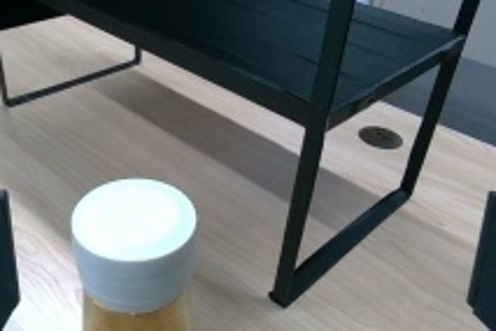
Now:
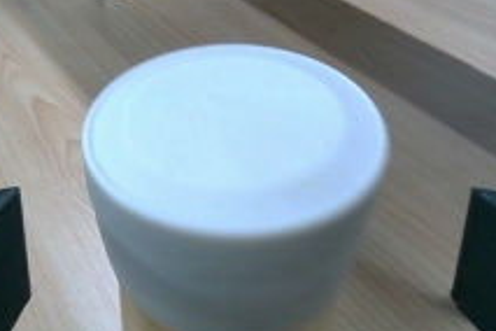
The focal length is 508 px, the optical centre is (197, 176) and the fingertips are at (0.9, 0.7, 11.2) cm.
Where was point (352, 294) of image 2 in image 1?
[213, 303]
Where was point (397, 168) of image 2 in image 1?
[235, 221]
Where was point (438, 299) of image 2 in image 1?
[262, 299]
